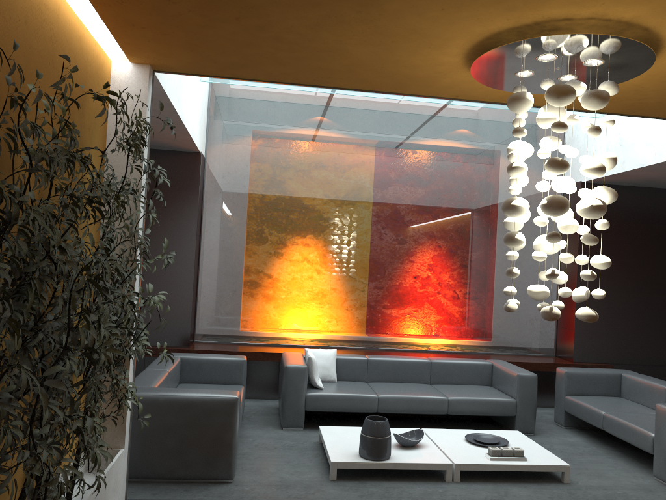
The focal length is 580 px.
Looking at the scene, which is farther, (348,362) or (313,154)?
(313,154)

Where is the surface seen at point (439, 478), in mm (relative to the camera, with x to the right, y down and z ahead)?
(876, 1884, 4754)

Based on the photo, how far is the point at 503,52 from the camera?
10.5ft

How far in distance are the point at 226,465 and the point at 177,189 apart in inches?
147

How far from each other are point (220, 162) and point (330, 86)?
3713 millimetres

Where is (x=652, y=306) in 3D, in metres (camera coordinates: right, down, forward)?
(4.31, 0.76, 7.78)

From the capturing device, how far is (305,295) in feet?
25.3

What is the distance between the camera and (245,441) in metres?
5.46

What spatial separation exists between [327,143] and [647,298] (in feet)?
15.7

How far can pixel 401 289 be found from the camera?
309 inches

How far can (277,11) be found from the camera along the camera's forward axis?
9.82 ft

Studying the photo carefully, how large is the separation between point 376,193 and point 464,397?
301 centimetres

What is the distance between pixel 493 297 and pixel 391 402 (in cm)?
273

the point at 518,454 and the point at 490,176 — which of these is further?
the point at 490,176

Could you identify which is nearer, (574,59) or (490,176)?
(574,59)

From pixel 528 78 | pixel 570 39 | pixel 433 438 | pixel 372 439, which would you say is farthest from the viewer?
pixel 433 438

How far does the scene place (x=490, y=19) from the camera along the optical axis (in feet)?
9.65

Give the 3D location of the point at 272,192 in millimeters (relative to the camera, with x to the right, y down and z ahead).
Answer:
(-809, -766, 7678)

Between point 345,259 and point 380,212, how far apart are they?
800 millimetres

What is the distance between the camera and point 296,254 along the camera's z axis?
770 centimetres

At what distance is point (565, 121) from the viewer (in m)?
3.60

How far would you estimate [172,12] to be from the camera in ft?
10.1

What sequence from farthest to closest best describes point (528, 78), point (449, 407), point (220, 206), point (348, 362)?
point (220, 206) > point (348, 362) > point (449, 407) > point (528, 78)
